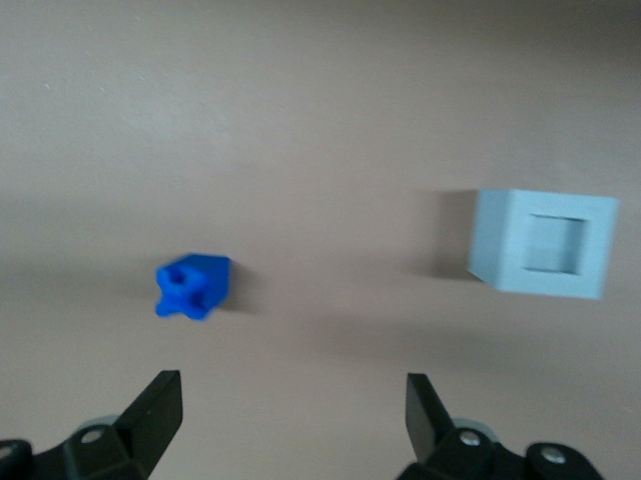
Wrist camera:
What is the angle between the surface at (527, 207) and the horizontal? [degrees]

about 18°

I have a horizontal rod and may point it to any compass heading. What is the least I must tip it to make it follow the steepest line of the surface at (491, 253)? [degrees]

about 88°

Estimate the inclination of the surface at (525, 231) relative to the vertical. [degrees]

about 85°

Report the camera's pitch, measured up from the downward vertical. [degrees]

about 8°

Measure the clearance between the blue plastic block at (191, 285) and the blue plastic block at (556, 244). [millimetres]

about 254 millimeters

